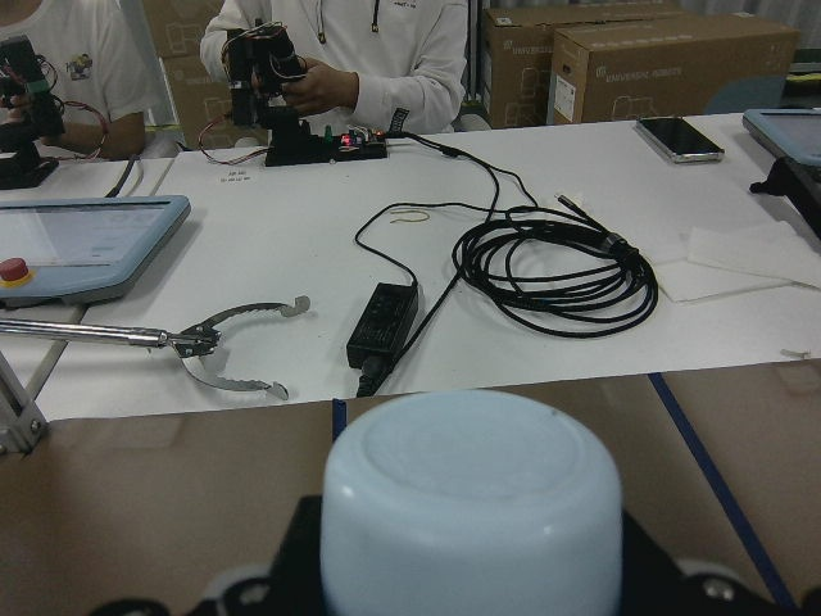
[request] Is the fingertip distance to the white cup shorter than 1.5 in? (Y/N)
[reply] N
